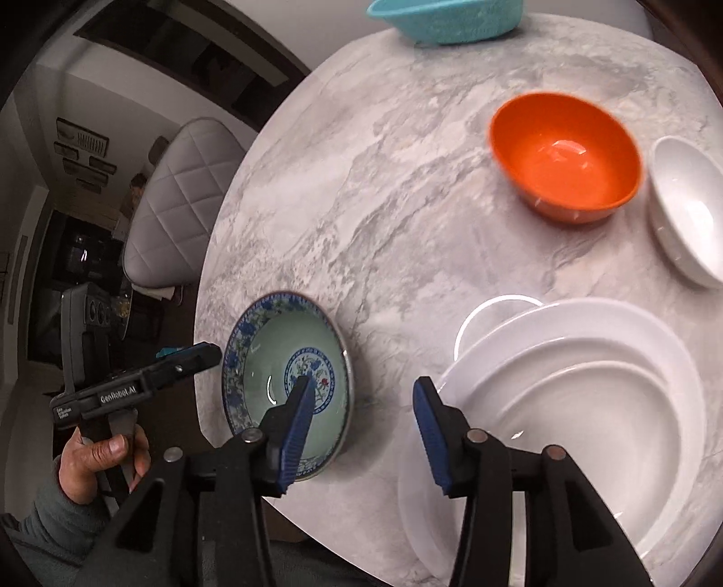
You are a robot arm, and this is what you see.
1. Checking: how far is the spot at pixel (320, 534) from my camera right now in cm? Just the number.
20.1
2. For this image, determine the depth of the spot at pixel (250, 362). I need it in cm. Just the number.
23.5
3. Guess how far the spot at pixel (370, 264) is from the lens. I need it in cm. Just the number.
23.0
